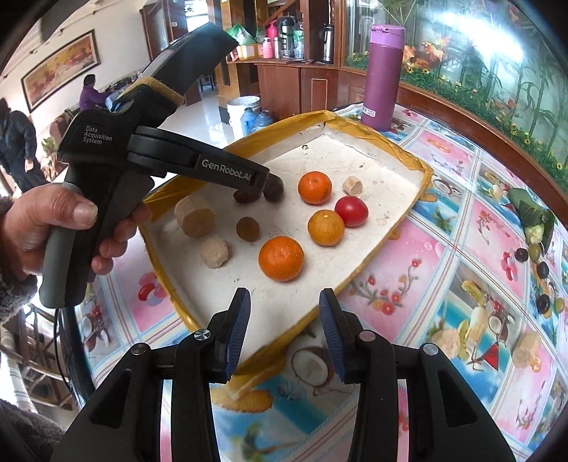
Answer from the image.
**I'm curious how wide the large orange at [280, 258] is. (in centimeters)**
3.6 cm

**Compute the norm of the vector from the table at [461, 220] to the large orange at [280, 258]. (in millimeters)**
243 mm

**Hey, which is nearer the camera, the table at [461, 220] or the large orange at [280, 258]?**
the large orange

